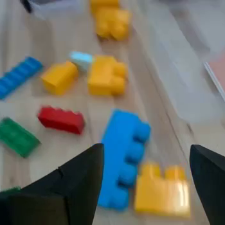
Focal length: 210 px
* **the red brick at (60, 120) estimated length:** 7 centimeters
* **the red brick at (60, 120) depth (from camera):** 30 centimeters
* **the blue brick at (123, 157) depth (from camera):** 27 centimeters
